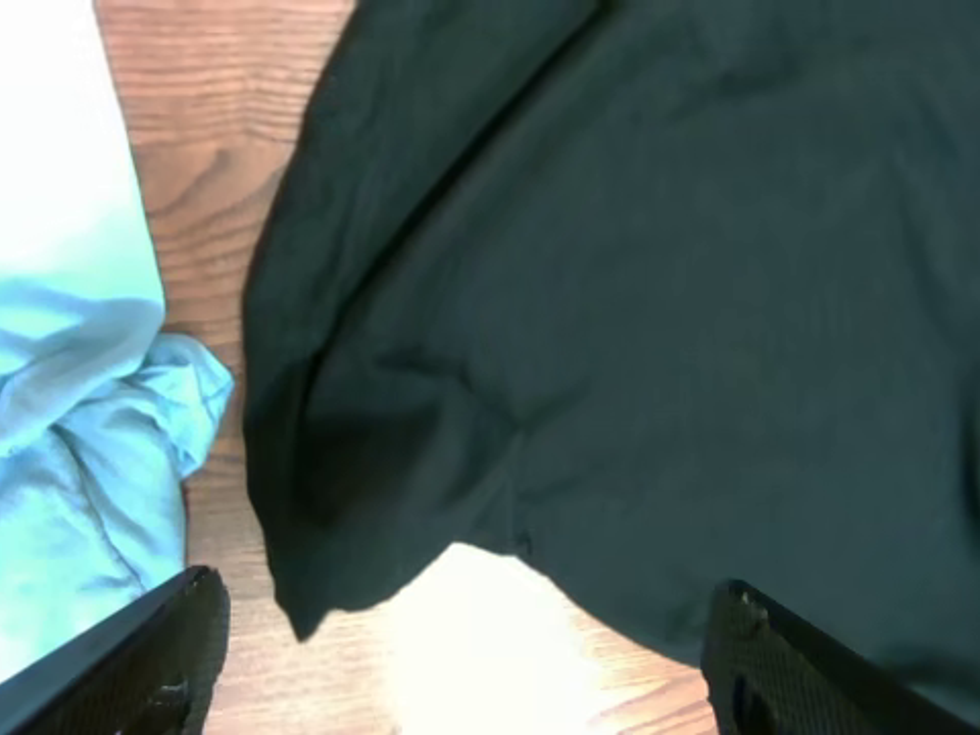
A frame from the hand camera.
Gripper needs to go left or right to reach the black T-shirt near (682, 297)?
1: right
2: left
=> 1
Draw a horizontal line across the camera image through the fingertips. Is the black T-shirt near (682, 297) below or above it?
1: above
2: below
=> 1
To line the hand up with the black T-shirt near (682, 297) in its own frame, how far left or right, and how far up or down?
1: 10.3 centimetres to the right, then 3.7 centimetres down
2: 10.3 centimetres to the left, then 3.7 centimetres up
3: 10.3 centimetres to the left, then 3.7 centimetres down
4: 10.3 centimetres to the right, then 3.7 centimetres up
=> 1
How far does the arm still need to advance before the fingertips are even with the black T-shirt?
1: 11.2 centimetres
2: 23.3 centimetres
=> 2
